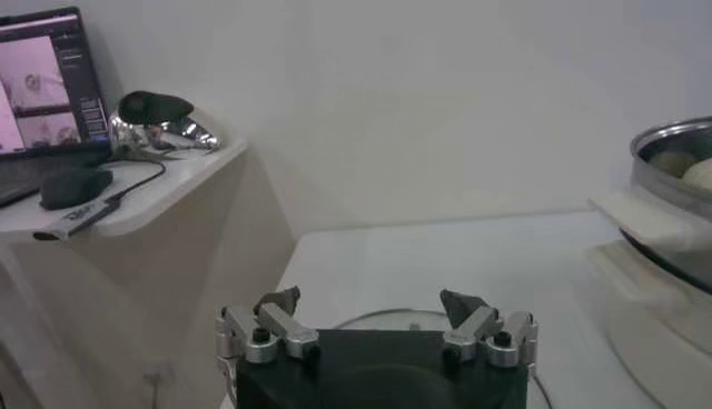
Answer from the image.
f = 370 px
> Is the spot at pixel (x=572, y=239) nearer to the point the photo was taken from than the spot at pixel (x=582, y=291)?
no
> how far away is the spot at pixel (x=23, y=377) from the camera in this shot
~89.8 centimeters
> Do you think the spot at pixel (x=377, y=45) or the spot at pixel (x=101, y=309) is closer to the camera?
the spot at pixel (x=377, y=45)
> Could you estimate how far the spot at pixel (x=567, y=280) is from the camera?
~51.0 centimeters
